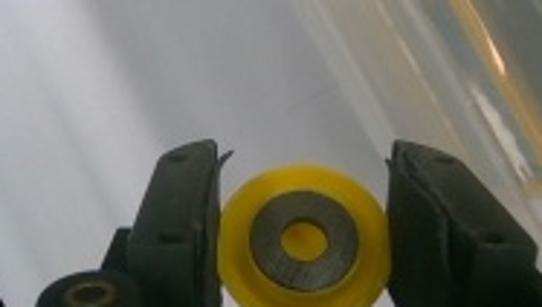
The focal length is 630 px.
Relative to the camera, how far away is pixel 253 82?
0.409 meters

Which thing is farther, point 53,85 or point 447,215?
point 53,85

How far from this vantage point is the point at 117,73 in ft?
1.313

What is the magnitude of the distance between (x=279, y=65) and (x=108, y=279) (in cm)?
34.7

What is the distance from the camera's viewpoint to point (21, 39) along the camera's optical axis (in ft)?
1.297

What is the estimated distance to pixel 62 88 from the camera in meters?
0.395

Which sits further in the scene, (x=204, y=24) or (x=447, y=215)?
(x=204, y=24)

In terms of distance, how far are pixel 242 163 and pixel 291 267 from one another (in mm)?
316

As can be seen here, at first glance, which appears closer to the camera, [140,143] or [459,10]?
[459,10]

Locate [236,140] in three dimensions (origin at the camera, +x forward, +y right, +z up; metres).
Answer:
(0.404, -0.022, 0.008)

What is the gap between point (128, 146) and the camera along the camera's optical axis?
0.397 meters

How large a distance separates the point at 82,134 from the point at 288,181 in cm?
32.8

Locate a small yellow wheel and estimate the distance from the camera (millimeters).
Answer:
(305, 250), 89 millimeters

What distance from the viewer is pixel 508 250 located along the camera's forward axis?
7.3cm

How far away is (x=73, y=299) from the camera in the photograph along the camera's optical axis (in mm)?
70

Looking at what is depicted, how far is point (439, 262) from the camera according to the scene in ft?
0.262

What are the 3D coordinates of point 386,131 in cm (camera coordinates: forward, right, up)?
(41.4, 7.5, 1.4)

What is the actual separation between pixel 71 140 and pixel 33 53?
60 mm
